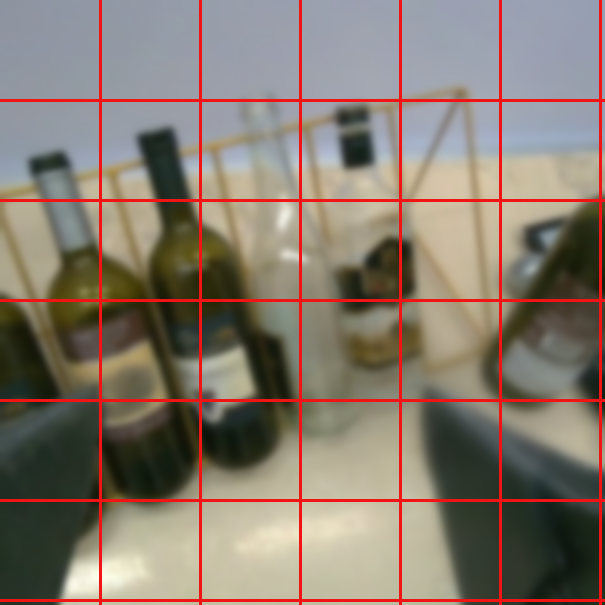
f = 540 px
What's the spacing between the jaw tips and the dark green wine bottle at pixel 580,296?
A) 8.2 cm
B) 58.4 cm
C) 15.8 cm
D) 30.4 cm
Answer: D)
